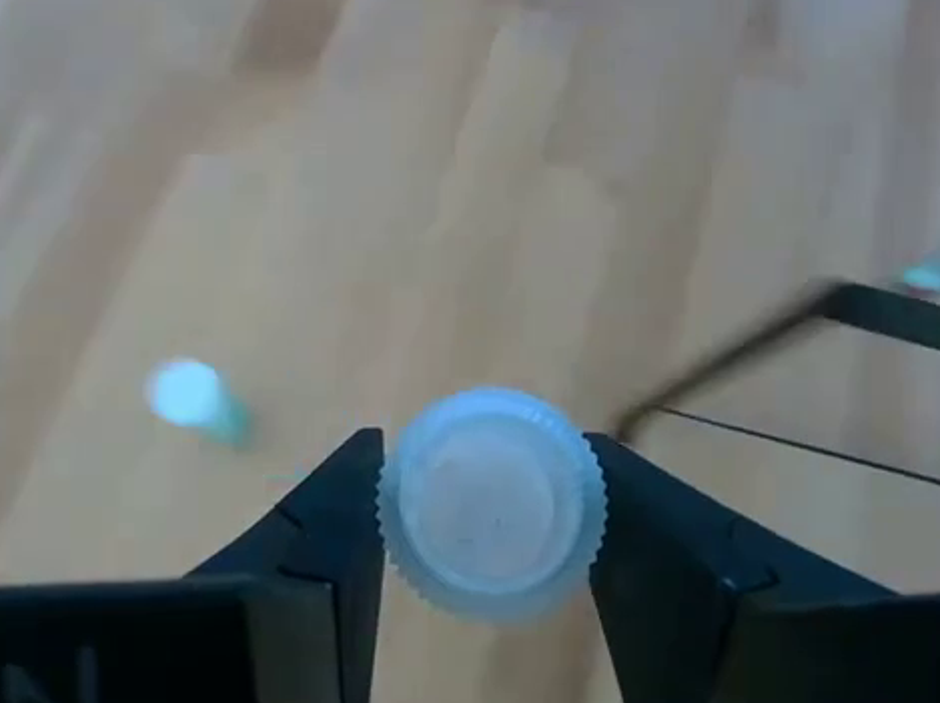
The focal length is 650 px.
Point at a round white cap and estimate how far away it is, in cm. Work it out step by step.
Position in the image: (492, 487)
Endpoints: (492, 389), (492, 617)
Size in the image = 617 - 389 = 228 px
Actual size ≈ 3.3 cm
Depth = focal length * actual size / size in the image = 650 * 3.3 / 228 = 9.4 cm
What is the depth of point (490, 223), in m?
0.353
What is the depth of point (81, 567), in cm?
29.8
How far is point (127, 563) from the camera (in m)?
0.299
